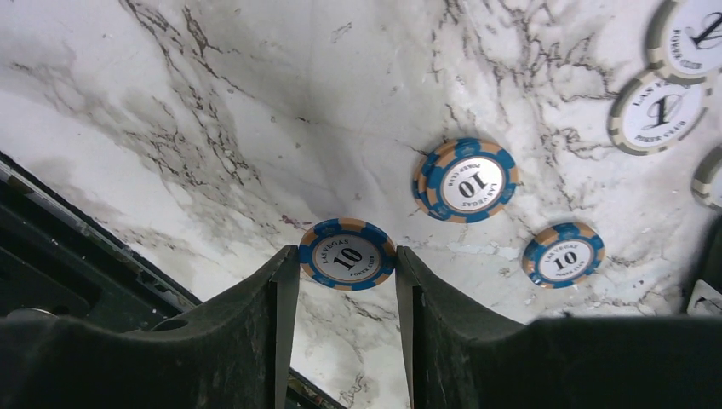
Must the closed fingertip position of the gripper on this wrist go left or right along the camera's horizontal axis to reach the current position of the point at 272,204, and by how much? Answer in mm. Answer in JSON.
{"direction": "left", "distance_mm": 37}

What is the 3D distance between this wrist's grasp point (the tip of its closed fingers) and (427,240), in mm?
55

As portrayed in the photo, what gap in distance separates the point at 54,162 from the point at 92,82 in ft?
0.144

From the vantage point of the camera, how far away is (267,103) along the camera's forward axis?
14.8 centimetres

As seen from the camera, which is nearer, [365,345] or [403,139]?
[403,139]

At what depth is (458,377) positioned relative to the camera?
0.182 feet

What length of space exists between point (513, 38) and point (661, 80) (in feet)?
0.212

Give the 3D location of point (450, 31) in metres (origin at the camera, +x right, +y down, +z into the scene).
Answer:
(0.033, -0.065, 0.137)

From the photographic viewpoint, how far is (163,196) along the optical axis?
169 mm

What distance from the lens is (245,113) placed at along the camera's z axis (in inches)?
5.91

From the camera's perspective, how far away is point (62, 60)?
13.6cm

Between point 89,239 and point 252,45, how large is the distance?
13.4cm

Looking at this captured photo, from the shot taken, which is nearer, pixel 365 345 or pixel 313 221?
pixel 313 221

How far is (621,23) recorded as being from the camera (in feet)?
0.451

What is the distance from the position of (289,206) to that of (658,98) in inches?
6.48

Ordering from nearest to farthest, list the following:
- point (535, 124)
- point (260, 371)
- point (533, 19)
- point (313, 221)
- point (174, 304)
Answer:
point (260, 371), point (533, 19), point (535, 124), point (313, 221), point (174, 304)

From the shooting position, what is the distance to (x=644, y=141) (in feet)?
0.529

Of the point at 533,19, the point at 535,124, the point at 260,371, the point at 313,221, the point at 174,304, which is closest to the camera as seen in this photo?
the point at 260,371

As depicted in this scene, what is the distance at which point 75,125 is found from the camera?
149 millimetres

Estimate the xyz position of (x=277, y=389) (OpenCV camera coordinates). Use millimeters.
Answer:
(-24, 52, 105)

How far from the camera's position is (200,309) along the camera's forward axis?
0.085 metres

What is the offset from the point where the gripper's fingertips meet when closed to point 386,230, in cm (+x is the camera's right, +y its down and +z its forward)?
(1.7, -0.7, 3.5)

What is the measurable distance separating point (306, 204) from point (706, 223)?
206 millimetres

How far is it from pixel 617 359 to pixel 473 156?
129 millimetres

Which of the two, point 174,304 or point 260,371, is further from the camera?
point 174,304

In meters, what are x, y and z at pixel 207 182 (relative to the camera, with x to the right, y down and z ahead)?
(-0.070, -0.011, 0.166)

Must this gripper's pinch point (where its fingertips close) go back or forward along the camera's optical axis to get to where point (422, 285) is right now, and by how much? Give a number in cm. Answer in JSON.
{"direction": "back", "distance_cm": 5.1}
